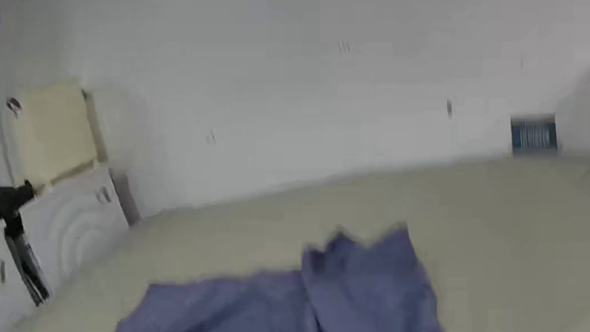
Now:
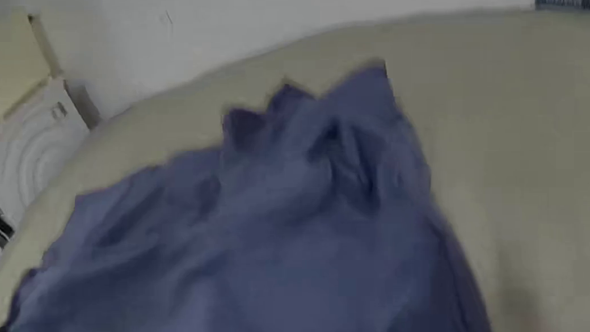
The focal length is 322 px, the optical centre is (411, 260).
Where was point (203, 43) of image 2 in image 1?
[242, 170]
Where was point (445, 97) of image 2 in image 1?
[444, 242]
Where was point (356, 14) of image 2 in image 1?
[371, 161]
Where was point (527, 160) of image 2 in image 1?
[492, 279]
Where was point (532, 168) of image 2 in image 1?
[495, 283]
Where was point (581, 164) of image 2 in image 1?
[523, 278]
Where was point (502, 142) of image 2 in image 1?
[479, 270]
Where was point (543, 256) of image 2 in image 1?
[498, 324]
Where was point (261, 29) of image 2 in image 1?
[293, 166]
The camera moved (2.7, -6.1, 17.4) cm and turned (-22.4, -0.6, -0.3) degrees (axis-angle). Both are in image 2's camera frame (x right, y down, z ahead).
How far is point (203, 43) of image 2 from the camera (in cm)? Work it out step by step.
In image 1: (242, 170)
Lens distortion: too large to triangulate
Depth ≈ 78.3 cm
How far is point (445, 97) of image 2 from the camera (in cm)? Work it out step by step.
In image 1: (444, 242)
Lens distortion: too large to triangulate
Depth ≈ 30.0 cm
